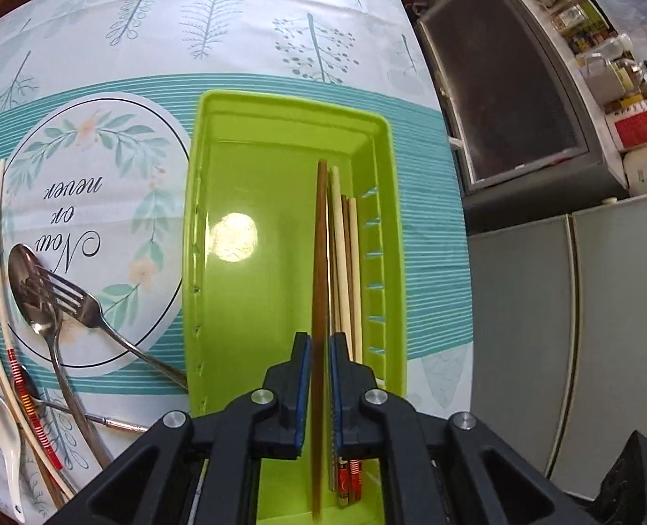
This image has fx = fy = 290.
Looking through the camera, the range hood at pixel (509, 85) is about 417 millimetres away.
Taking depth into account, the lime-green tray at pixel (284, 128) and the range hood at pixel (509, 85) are 551 millimetres apart.
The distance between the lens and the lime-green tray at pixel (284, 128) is 168 millimetres.
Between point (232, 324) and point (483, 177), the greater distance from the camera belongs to point (483, 177).
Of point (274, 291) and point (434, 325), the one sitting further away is point (434, 325).
